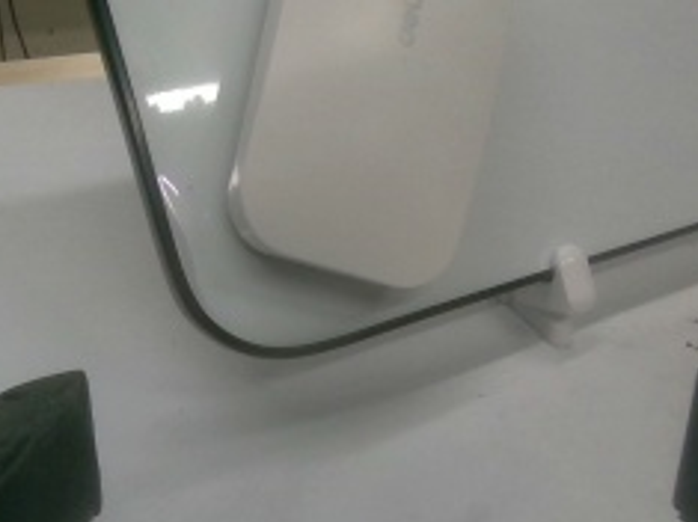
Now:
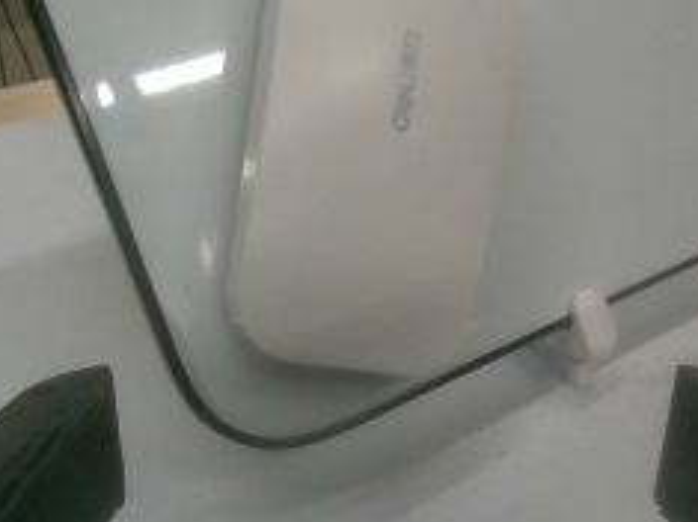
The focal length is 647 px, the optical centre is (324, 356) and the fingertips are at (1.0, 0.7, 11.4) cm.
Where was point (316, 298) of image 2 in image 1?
[317, 196]
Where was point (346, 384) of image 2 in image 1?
[338, 298]
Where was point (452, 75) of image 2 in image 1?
[456, 9]
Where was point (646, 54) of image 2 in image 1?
[633, 37]
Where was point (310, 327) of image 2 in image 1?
[309, 224]
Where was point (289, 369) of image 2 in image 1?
[285, 274]
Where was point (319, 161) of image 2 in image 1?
[327, 69]
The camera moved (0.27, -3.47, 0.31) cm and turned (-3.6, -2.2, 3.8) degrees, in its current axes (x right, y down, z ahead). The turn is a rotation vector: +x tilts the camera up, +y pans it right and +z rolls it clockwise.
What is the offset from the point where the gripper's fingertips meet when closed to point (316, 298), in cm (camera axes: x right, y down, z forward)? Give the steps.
Same point in image 1: (317, 196)
Lens distortion: small
Corrected for the turn = (317, 196) rotated by (3.6, 2.2, -3.8) degrees = (330, 152)
Disparity in y = 152 - 298 = -146 px
Pixels from centre = 152 - 356 = -204 px
Depth = (focal length · move down - pixels from centre · move ahead) / disparity = (647 · (-3.47) - (-204) · 0.31) / (-146) = (-2245.09 - (-63.24)) / (-146) = -2181.85 / (-146) = 14.9 cm
Right of the camera = (x - centre x) · depth / focal length = (316 - 324) · 14.9 / 647 = -0.2 cm
Down from the camera = (y - centre y) · depth / focal length = (298 - 356) · 14.9 / 647 = -1.3 cm
Offset = (right, down, depth) - fingertips = (-0.2, -1.3, 14.9) - (1.0, 0.7, 11.4) = (-1.2, -2.0, 3.5) cm
Would the fingertips close on that exact spot? no
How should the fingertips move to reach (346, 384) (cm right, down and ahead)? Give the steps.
Same point in image 1: (338, 298)
Lens distortion: small
Corrected for the turn = (338, 298) rotated by (3.6, 2.2, -3.8) degrees = (358, 255)
Disparity in y = 255 - 384 = -129 px
Pixels from centre = 255 - 356 = -101 px
Depth = (focal length · move down - pixels from centre · move ahead) / disparity = (647 · (-3.47) - (-101) · 0.31) / (-129) = (-2245.09 - (-31.31)) / (-129) = -2213.78 / (-129) = 17.2 cm
Right of the camera = (x - centre x) · depth / focal length = (346 - 324) · 17.2 / 647 = 0.6 cm
Down from the camera = (y - centre y) · depth / focal length = (384 - 356) · 17.2 / 647 = 0.7 cm
Offset = (right, down, depth) - fingertips = (0.6, 0.7, 17.2) - (1.0, 0.7, 11.4) = (-0.4, 0.0, 5.8) cm
Would the fingertips close on that exact spot? no
